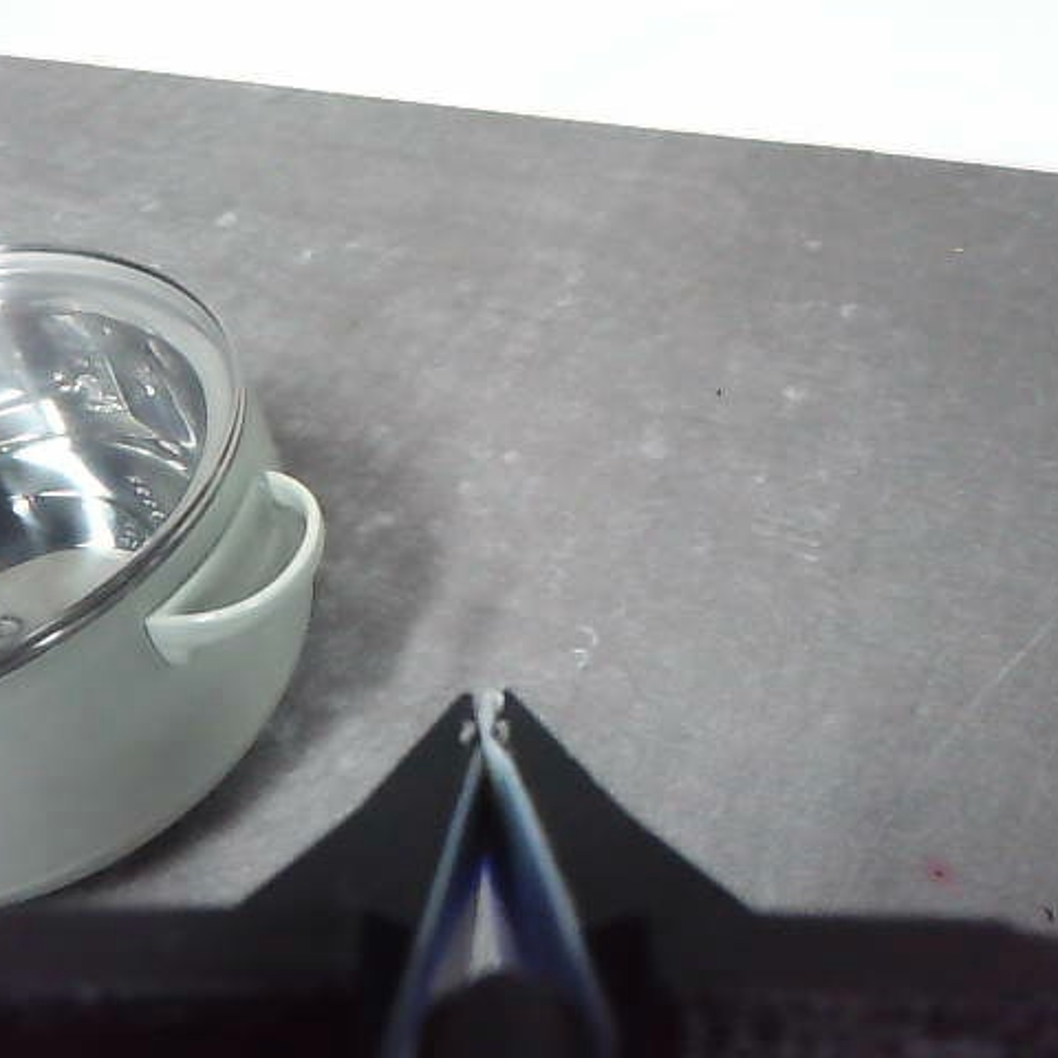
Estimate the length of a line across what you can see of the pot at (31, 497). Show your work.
Real size ~ 24.8 cm
Opposite edges: (44, 250), (44, 891)
Size in the image = 891 - 250 = 641 px
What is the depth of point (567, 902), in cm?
8.0
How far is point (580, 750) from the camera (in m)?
0.40
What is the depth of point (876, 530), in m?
0.47
